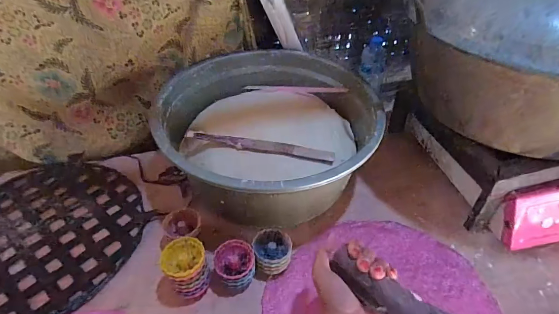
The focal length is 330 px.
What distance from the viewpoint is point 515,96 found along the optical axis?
45.1 cm

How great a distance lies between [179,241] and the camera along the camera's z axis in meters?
0.504

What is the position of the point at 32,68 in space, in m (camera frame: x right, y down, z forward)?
(-0.475, -0.171, 0.641)

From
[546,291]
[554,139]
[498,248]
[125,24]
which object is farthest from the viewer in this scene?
[125,24]

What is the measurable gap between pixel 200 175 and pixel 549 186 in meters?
0.561

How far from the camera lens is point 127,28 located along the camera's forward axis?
0.650m

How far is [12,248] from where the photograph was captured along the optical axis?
58.0cm

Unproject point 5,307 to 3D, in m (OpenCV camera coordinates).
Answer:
(-0.409, 0.225, 0.496)

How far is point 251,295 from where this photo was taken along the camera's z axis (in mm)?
521

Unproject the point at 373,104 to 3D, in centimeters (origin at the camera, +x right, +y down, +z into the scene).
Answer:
(17.7, -9.8, 62.8)

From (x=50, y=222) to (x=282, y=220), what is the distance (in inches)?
16.92

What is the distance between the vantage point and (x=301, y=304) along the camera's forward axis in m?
0.514

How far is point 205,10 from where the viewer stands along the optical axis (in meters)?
0.650

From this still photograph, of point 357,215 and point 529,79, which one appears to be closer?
point 529,79

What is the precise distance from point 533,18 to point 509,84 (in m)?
0.081

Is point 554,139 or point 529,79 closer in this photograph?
point 529,79

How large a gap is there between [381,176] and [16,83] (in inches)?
29.39

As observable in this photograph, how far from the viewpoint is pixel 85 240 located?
1.923 feet

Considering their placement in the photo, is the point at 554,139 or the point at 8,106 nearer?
the point at 554,139

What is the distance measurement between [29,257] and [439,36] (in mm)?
746

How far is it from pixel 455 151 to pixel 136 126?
0.670 metres

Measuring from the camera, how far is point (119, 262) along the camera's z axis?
0.565 meters

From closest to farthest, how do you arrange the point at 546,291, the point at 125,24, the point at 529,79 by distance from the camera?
the point at 529,79
the point at 546,291
the point at 125,24
